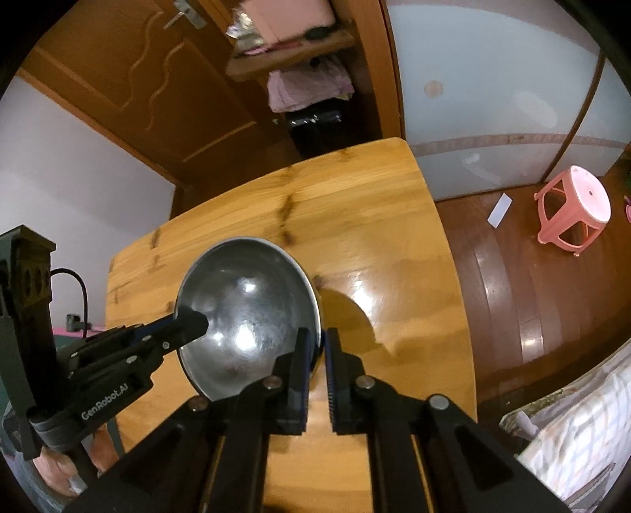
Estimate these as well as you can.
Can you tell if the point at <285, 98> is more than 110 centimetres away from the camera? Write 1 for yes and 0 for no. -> 0
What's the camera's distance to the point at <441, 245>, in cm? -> 21.7
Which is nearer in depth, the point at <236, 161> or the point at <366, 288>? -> point at <366, 288>
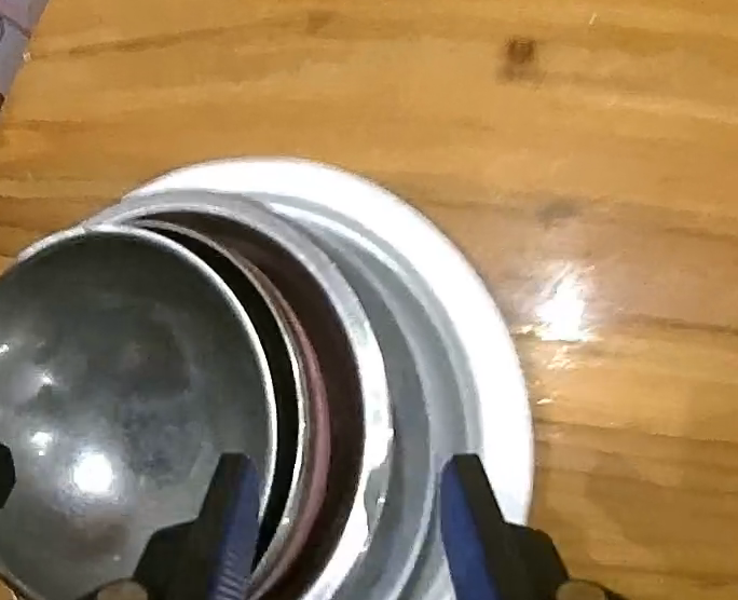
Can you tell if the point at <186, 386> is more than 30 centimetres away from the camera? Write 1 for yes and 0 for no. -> 0
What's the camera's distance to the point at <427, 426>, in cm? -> 20.4
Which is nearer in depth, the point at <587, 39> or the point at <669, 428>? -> point at <669, 428>
